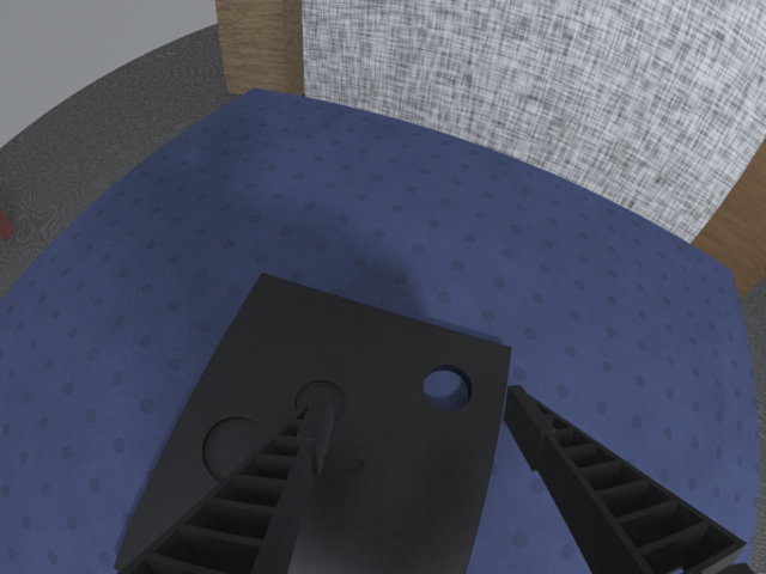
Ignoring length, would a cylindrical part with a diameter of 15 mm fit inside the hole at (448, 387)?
yes
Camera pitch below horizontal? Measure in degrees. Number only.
53
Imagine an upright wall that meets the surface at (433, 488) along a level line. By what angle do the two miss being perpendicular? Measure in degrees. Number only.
0
